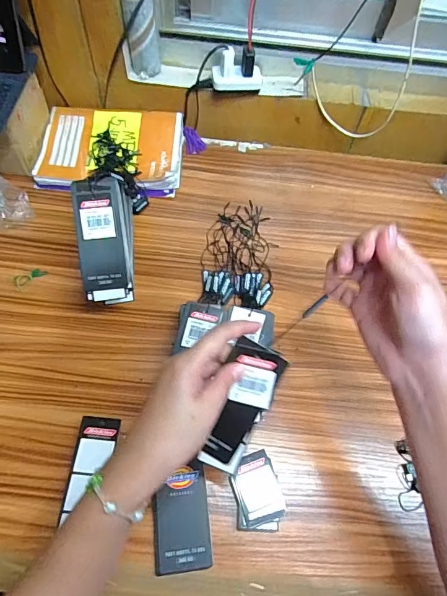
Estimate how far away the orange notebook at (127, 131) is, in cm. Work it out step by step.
Edges: (41, 146), (182, 152)
Actual size ≈ 21.4 cm
Size in pixels = √((182 − 41)² + (152 − 146)²) = 141 px
Focal length ≈ 400 px
Distance from the camera = focal length × actual size ÷ size in pixels = 400 × 21.4 ÷ 141 = 60.7 cm
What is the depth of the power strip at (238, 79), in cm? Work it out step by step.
Edges: (211, 78), (262, 78)
Actual size ≈ 7.5 cm
Size in pixels = 262 − 211 = 51 px
Distance from the camera = focal length × actual size ÷ size in pixels = 400 × 7.5 ÷ 51 = 58.8 cm
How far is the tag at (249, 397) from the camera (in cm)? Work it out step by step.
Edges: (263, 346), (210, 466)
Actual size ≈ 11.3 cm
Size in pixels = √((263 − 210)² + (466 − 346)²) = 131 px
Distance from the camera = focal length × actual size ÷ size in pixels = 400 × 11.3 ÷ 131 = 34.5 cm
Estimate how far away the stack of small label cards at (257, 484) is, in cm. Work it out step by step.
Edges: (245, 455), (266, 525)
Actual size ≈ 7.2 cm
Size in pixels = √((266 − 245)² + (525 − 455)²) = 73 px
Distance from the camera = focal length × actual size ÷ size in pixels = 400 × 7.2 ÷ 73 = 39.5 cm
